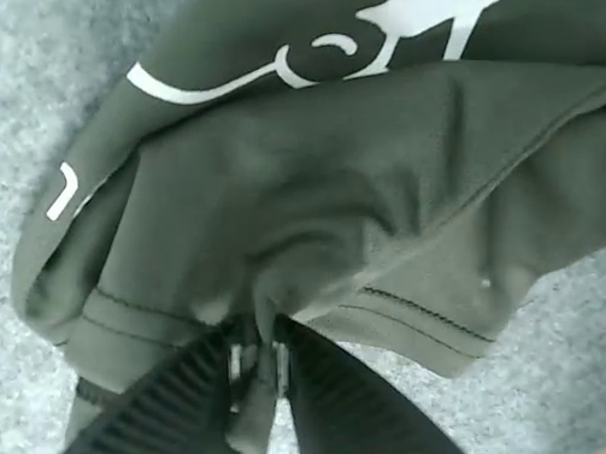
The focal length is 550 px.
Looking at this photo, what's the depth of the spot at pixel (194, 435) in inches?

3.6

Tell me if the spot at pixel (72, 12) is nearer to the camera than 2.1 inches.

No.

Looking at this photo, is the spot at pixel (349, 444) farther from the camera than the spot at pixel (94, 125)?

No.

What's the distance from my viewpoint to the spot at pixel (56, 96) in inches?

4.8

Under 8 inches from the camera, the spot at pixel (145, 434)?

Yes.

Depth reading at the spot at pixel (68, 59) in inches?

4.7

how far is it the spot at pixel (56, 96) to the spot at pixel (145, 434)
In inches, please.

3.0

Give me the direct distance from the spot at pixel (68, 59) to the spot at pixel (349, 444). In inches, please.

3.8

